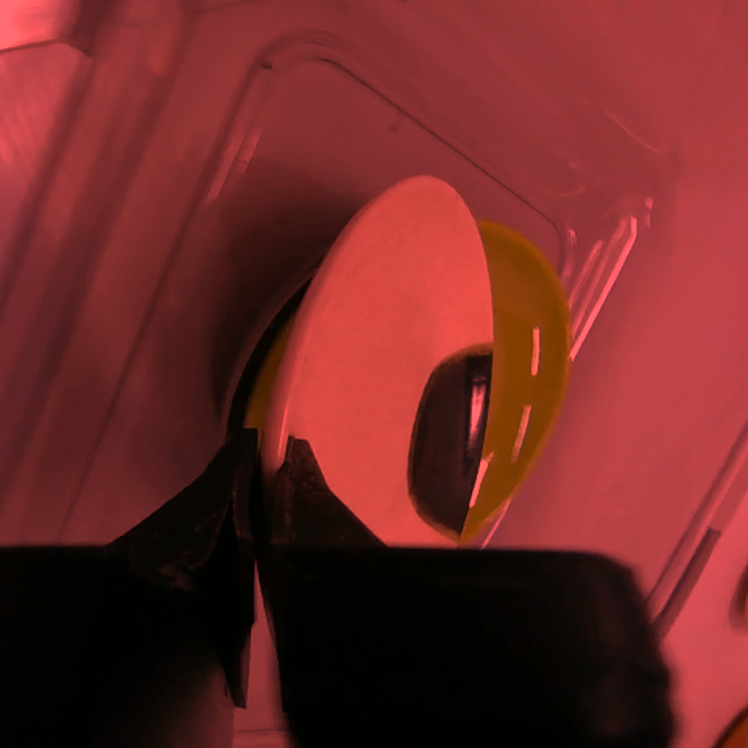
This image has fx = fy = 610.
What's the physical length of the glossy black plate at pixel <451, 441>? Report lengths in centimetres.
6.6 cm.
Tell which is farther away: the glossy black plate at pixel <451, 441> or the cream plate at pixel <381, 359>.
The glossy black plate.
